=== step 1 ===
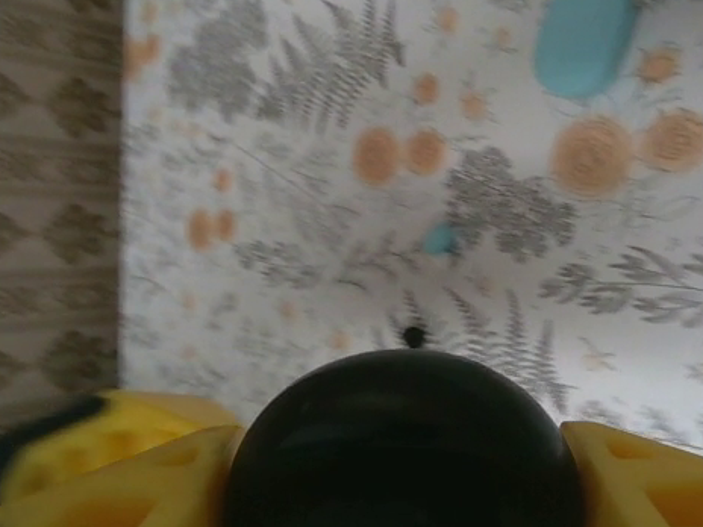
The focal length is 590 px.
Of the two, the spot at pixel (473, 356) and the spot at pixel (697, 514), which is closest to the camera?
the spot at pixel (697, 514)
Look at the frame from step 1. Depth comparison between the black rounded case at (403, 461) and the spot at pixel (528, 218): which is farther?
the spot at pixel (528, 218)
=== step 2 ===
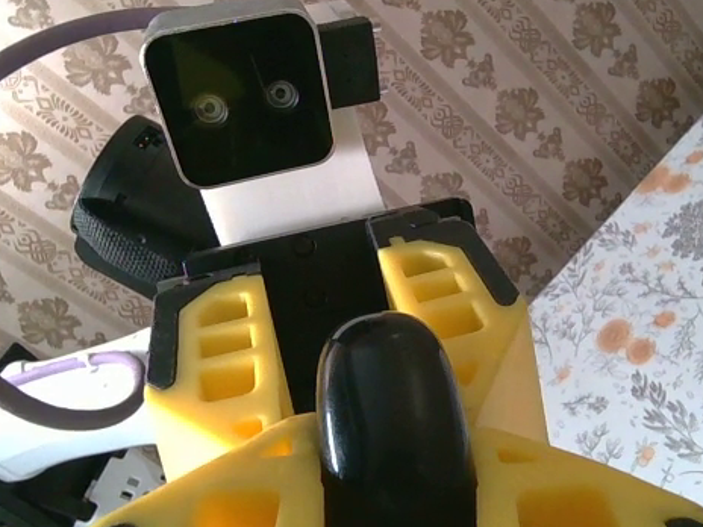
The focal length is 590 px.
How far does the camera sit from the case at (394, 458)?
~74 millimetres
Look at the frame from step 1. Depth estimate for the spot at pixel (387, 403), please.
~76 millimetres
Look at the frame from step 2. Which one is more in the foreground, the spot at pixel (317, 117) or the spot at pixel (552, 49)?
the spot at pixel (317, 117)
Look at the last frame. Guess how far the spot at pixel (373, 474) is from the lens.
~74 millimetres
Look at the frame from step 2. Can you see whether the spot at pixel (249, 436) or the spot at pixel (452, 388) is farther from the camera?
the spot at pixel (249, 436)
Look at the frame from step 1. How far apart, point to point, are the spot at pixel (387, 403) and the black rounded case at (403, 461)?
~7 millimetres
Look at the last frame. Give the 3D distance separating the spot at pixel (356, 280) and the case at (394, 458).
~92 millimetres
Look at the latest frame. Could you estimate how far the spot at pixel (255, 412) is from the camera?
~106 millimetres
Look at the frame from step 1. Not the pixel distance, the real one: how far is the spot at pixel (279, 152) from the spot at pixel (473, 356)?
~223 millimetres
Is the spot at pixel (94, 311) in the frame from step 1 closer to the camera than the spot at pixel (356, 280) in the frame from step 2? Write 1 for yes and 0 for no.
0
